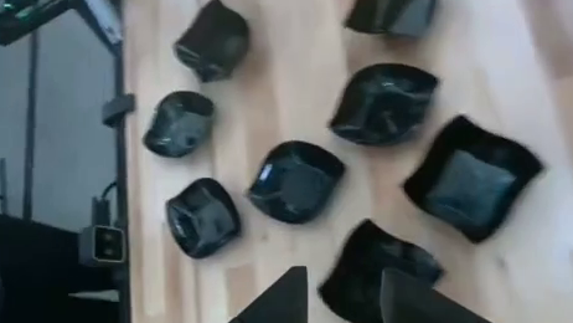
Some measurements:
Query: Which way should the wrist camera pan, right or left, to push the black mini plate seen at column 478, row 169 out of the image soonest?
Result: Left.
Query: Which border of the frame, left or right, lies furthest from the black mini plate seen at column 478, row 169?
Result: Left.
